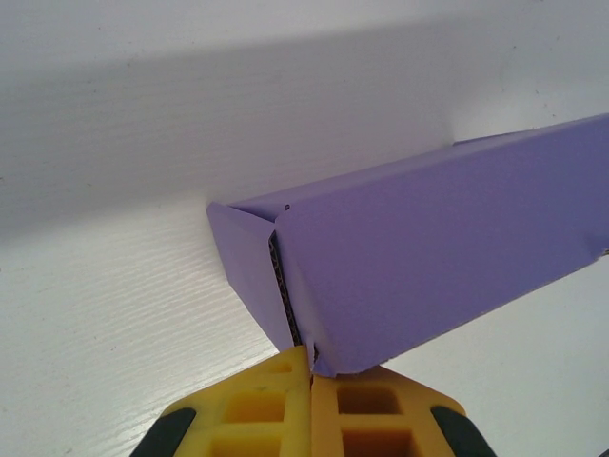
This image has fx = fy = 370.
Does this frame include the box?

yes

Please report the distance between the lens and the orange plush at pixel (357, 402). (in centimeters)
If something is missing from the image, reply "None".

None

